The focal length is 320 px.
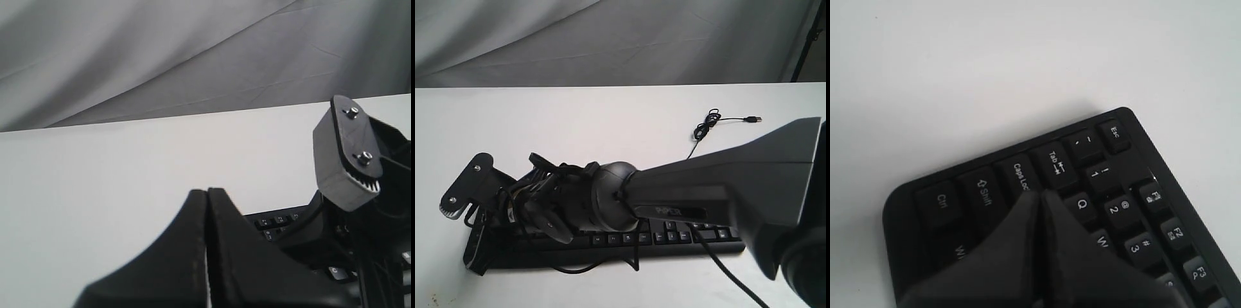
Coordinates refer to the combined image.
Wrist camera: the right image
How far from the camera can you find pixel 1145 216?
154mm

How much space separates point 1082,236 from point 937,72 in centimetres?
14.9

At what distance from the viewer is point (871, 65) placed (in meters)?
0.188

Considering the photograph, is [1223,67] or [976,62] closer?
[976,62]

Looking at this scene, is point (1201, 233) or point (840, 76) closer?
point (1201, 233)

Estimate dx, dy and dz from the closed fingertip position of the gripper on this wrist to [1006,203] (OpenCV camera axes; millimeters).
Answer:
(-15, -5, 27)

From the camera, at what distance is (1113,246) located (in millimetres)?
146

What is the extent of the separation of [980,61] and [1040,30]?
0.167ft

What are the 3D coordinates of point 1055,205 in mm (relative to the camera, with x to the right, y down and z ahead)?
(7, 20, 101)

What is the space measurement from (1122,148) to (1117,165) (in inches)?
0.42

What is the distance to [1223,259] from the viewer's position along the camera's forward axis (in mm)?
151

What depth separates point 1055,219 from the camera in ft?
0.300

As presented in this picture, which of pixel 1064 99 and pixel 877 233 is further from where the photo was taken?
pixel 1064 99

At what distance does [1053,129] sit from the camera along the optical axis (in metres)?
0.191

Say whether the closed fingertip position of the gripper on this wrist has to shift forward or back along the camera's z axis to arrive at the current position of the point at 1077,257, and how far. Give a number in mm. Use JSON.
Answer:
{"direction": "back", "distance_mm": 50}

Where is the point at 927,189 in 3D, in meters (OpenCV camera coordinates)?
(-0.049, 0.022, 0.145)

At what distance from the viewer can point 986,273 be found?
0.202 feet

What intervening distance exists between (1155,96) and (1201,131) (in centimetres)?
3.8

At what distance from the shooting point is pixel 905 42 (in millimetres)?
198

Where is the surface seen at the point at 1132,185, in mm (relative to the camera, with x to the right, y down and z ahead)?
(49, 22, 161)

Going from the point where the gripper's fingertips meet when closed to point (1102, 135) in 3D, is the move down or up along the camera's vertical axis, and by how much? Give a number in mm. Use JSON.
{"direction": "up", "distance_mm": 37}

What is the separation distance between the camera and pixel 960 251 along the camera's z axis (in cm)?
13.5

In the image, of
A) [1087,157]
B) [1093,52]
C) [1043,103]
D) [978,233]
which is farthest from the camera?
[1093,52]

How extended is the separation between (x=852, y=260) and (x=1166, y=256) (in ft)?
0.470

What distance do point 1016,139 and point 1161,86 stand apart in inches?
4.35

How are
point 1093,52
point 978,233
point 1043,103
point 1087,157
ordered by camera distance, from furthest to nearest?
point 1093,52 → point 1043,103 → point 1087,157 → point 978,233

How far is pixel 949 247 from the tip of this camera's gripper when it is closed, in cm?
4.3
